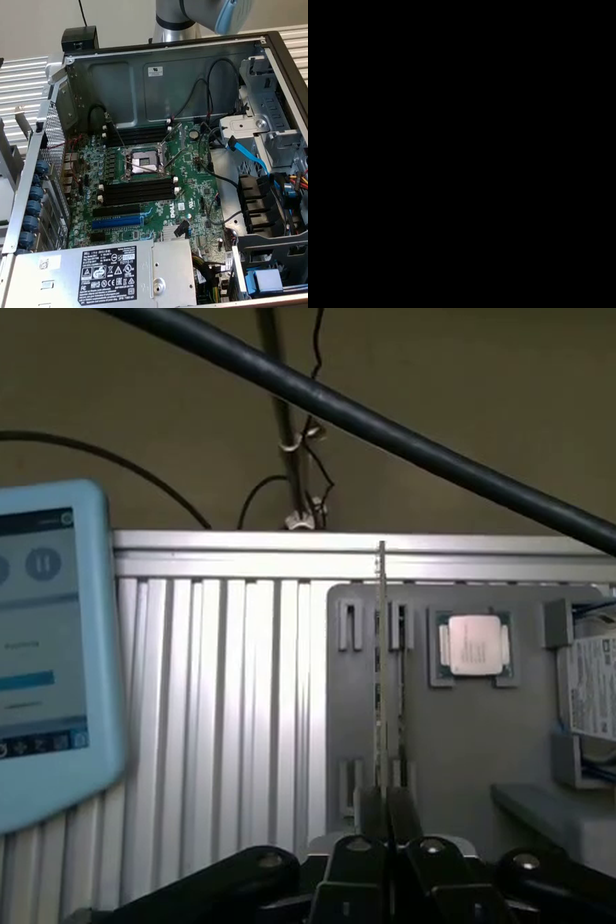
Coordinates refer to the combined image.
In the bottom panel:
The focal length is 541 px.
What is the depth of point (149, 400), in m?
1.329
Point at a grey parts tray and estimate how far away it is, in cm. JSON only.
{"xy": [453, 734], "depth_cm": 38.3}
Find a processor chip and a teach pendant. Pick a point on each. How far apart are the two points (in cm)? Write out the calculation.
Processor chip: pixel (478, 645), depth ~ 38.0 cm
Teach pendant: pixel (0, 650), depth ~ 35.6 cm
Difference across the image ~ 32.4 cm
Depth difference = 38.0 - 35.6 = 2.4 cm
Straight-line distance = sqrt(difference across the image**2 + depth difference**2) = sqrt(32.4**2 + 2.4**2) = 32.5 cm
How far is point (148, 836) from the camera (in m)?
0.373
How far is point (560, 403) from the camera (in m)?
1.367
